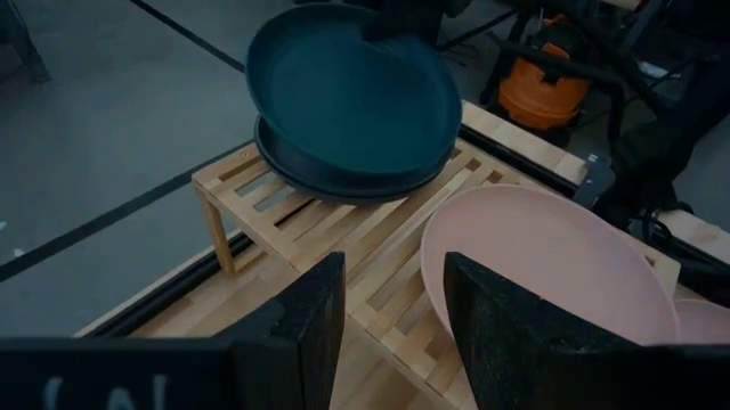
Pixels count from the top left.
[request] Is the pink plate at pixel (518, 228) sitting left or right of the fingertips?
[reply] Right.
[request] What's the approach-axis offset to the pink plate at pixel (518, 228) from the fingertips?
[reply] ~21.1 centimetres.
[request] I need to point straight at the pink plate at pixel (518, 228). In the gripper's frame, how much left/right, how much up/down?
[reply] Right by 12.5 centimetres / down by 7.5 centimetres.
